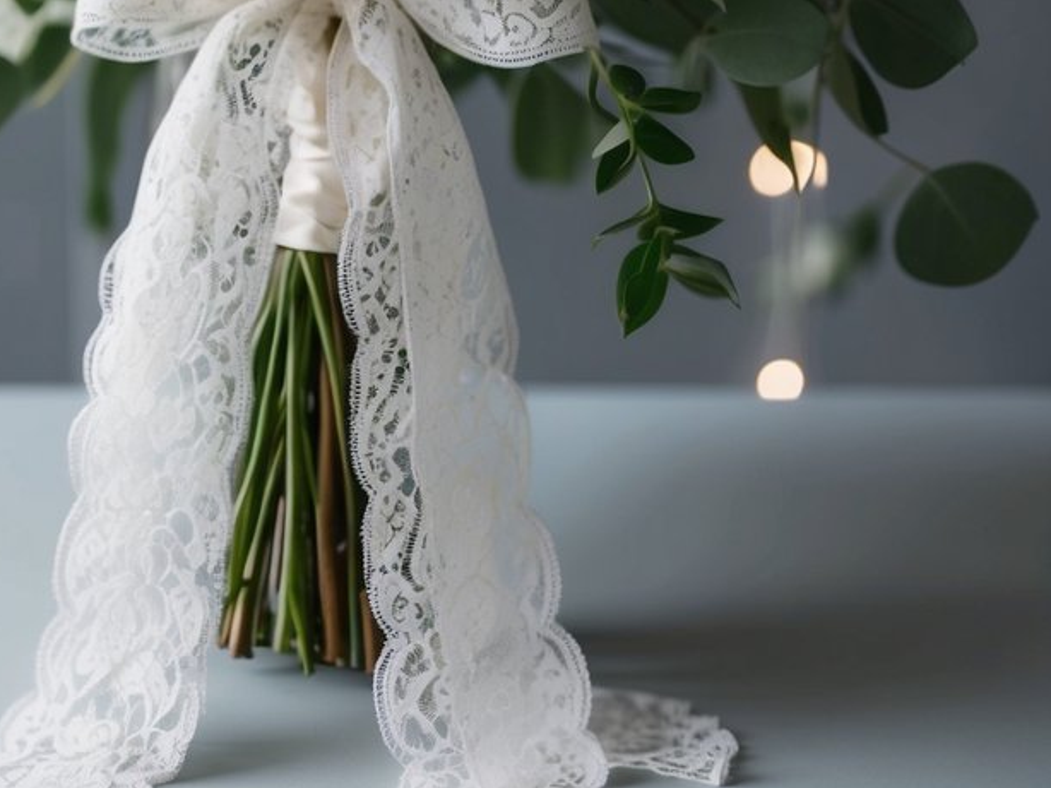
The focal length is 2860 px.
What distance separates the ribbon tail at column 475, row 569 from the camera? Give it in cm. about 80.3 centimetres
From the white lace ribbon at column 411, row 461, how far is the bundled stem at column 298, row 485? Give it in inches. about 2.2 inches
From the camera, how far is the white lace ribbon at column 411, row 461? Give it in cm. about 79.9 centimetres
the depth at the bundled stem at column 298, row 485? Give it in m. about 0.844 metres
